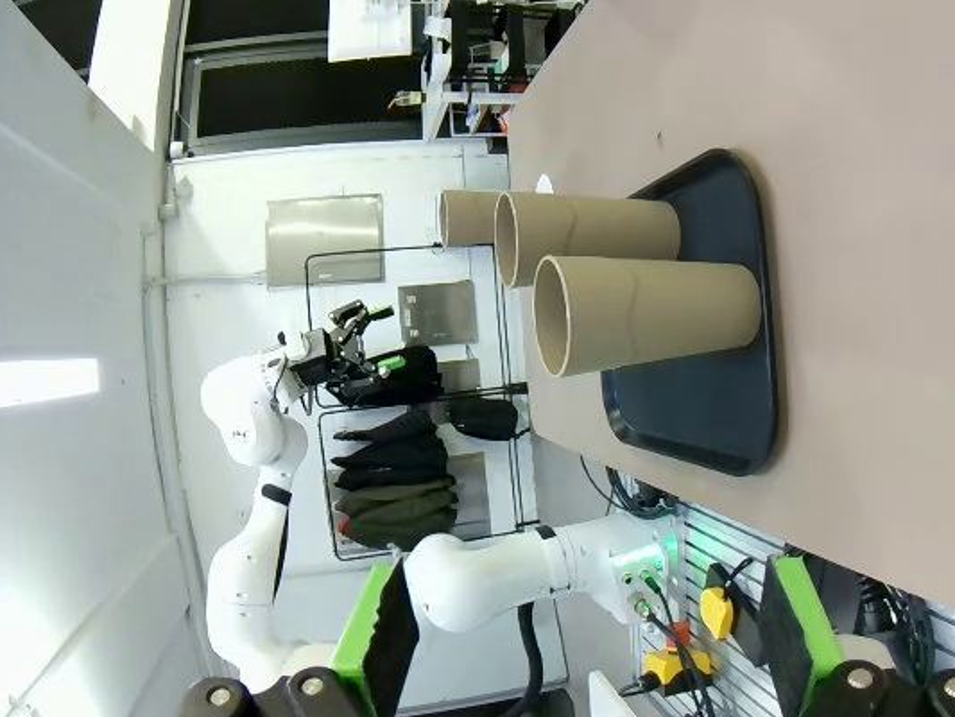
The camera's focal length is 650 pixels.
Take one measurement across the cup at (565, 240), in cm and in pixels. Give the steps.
Real size ≈ 17.3 cm
Edge pixels: (495, 240), (679, 240)
Size in the image = 679 − 495 = 184 px
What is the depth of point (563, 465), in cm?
379.7
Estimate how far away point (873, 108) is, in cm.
33.7
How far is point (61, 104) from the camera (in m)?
2.094
